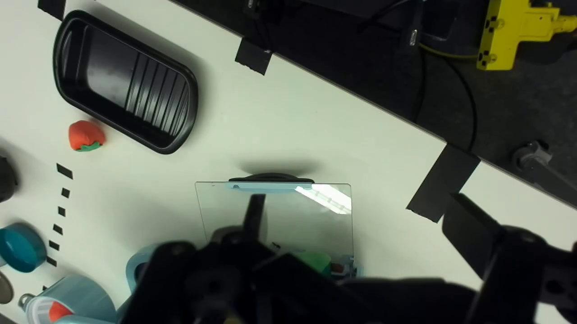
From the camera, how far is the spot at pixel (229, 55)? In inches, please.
~19.3 inches
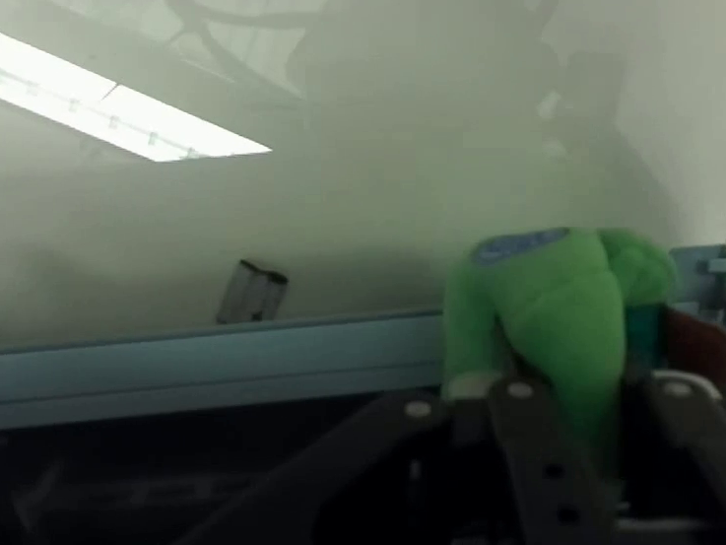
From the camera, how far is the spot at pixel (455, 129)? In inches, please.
~8.7 inches
